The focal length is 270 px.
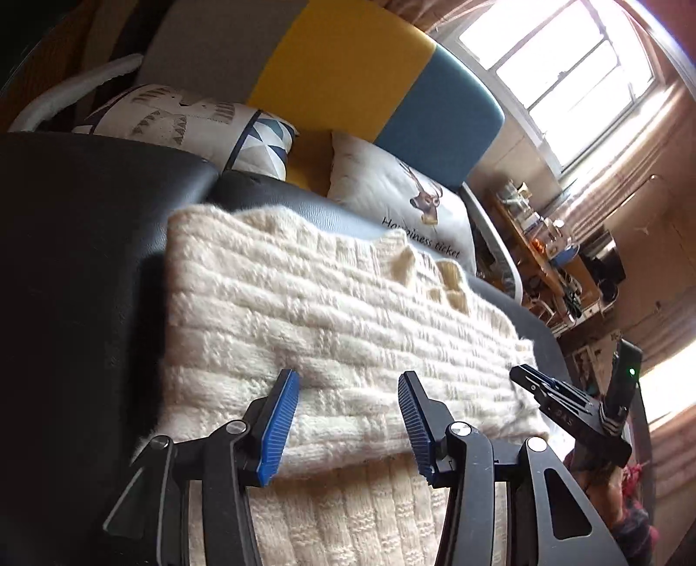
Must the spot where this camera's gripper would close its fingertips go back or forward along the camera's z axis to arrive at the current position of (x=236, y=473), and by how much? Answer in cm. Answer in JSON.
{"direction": "back", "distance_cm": 7.2}

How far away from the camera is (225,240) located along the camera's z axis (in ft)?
0.46

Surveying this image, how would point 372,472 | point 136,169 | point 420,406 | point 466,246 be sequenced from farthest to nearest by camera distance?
point 466,246 > point 136,169 > point 372,472 > point 420,406

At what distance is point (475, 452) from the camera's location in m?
0.06

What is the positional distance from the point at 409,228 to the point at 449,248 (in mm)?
149

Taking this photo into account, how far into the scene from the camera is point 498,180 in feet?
3.64

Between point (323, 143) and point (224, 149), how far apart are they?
343 mm

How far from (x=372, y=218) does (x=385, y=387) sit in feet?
1.59

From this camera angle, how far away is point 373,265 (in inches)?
8.79

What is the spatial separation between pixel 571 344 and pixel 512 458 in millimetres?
2918

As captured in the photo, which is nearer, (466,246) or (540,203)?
(466,246)

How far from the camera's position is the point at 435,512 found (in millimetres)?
134

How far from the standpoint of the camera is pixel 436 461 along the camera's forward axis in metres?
0.07

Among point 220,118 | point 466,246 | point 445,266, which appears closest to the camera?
point 445,266

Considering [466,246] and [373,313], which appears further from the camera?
[466,246]

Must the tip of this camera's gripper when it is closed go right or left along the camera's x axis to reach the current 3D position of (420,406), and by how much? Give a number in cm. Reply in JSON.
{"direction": "right", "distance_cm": 2.8}

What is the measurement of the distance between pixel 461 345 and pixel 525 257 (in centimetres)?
109.7

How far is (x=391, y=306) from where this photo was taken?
19.4cm

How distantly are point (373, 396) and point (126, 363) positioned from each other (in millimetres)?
142

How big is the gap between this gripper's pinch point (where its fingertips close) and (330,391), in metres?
0.02

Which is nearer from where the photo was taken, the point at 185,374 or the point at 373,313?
the point at 185,374

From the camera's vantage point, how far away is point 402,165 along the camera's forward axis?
0.64 meters

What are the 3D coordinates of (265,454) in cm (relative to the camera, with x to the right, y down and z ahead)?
(-2.6, 4.7, 7.1)

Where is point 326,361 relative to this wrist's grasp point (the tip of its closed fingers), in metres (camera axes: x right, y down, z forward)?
(-0.012, -0.004, 0.013)

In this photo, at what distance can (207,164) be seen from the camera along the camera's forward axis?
0.21 metres

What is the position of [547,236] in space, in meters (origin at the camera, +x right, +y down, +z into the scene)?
(1.019, -0.348, 1.053)

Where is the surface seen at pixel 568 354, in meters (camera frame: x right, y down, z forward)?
(2.212, 0.503, 1.962)
